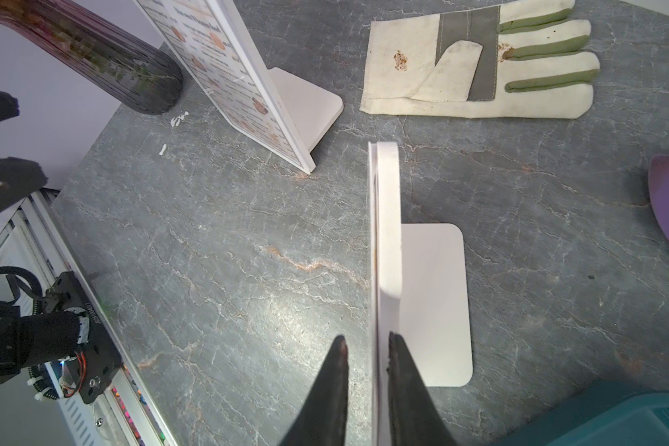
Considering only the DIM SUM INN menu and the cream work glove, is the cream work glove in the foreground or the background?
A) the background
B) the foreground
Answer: A)
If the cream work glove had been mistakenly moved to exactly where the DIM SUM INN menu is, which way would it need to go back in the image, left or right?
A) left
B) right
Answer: B)
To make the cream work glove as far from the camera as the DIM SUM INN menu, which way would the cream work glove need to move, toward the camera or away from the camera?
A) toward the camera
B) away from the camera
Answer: A)
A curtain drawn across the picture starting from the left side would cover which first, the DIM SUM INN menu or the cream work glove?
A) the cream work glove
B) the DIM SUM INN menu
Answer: B)
